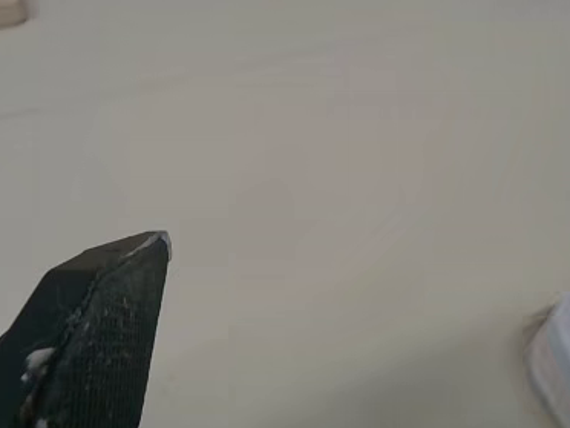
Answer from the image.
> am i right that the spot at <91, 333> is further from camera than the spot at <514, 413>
No
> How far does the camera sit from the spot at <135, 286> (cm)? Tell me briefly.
Depth: 9cm.
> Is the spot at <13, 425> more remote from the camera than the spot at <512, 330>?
No
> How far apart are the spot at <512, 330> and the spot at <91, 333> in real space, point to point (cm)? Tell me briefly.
Approximately 16cm.
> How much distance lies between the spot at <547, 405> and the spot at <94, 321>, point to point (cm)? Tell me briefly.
Straight line: 15cm.
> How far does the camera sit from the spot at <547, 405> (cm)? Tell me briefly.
Somewhere near 18cm.
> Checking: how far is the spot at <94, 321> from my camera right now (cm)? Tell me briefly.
Somewhere near 7cm.
